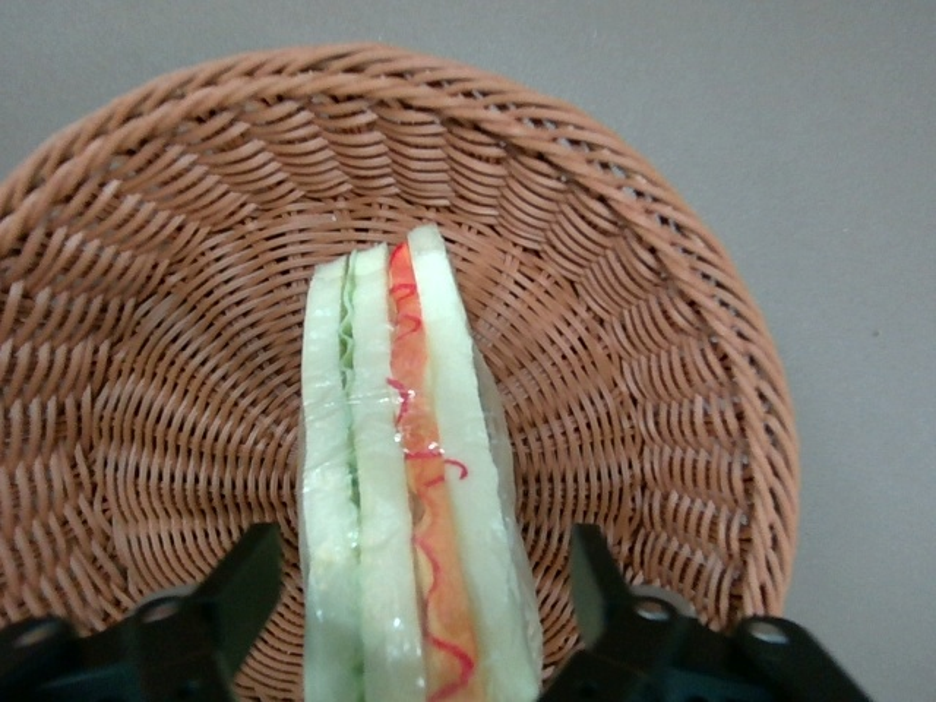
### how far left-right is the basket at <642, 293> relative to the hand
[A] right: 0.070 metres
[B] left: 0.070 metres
A

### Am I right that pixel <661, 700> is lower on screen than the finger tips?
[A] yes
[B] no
A

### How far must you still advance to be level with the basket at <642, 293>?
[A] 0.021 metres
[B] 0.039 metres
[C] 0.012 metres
B

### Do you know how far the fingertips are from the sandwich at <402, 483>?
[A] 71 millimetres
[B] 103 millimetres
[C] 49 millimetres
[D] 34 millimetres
D

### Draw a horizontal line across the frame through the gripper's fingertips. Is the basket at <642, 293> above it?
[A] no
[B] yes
B

